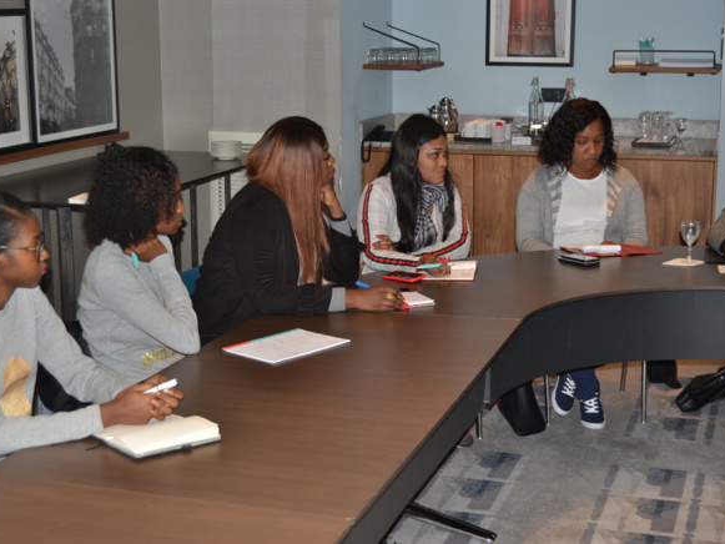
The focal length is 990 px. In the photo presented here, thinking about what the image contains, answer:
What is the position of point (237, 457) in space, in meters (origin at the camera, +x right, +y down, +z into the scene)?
(-0.24, 0.36, 1.93)

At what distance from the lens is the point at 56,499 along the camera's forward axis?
174 centimetres

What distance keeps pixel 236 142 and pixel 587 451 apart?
2.50 meters

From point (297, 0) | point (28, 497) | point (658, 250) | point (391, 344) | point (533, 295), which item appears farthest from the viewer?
point (297, 0)

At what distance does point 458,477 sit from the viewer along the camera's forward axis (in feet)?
11.6

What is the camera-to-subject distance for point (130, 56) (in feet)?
17.6

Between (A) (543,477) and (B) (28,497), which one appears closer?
(B) (28,497)

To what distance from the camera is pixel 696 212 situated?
5493mm

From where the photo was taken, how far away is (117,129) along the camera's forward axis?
5.24 meters

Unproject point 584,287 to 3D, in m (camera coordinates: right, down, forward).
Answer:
(0.74, 0.05, 3.30)

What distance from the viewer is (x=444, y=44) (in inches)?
244

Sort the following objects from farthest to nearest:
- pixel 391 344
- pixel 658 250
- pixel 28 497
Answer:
pixel 658 250
pixel 391 344
pixel 28 497

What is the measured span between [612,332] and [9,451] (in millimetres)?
2107

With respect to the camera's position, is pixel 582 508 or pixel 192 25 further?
pixel 192 25

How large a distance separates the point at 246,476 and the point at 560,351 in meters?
1.73

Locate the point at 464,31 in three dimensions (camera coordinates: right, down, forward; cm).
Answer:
(63, -148, 615)

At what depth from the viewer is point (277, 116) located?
5.64 meters

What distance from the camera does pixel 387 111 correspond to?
6291 millimetres

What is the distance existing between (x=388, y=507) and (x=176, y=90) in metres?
4.23

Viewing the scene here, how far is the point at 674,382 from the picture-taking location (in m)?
4.44

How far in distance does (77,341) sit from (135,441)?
0.93m

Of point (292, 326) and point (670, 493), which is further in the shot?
point (670, 493)

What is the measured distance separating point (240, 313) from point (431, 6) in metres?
3.62
